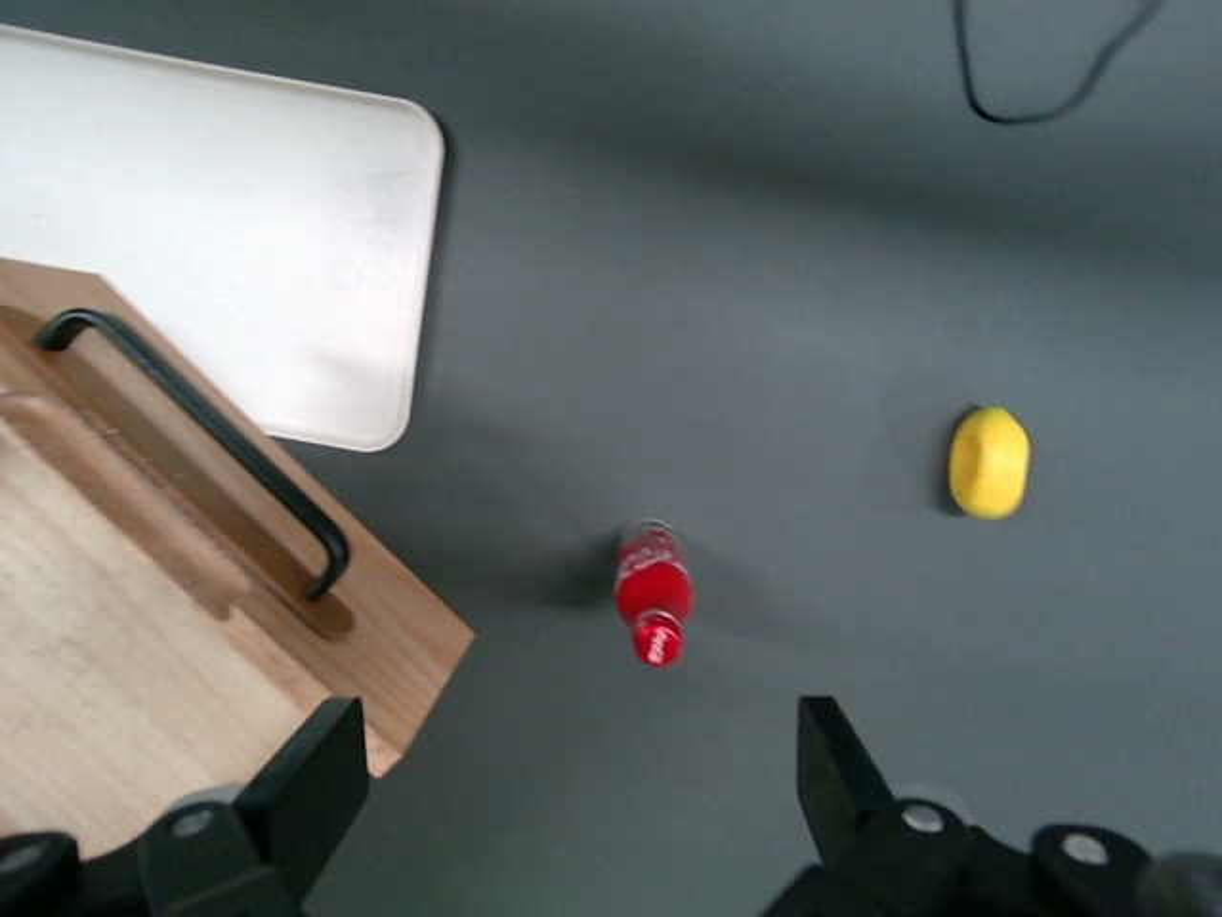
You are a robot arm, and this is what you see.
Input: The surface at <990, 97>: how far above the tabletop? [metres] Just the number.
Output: 0.000
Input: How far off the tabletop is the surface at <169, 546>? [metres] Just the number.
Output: 0.302
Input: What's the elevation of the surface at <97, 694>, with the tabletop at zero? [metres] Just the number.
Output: 0.250
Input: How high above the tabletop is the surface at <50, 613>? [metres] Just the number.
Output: 0.266
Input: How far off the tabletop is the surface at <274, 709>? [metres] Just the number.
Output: 0.282
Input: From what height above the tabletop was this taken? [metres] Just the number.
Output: 0.588
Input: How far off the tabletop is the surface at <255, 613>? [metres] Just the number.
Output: 0.301
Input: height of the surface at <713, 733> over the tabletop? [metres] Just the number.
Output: 0.000
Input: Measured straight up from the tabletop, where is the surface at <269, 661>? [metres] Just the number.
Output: 0.306
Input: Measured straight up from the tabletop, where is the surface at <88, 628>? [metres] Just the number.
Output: 0.269
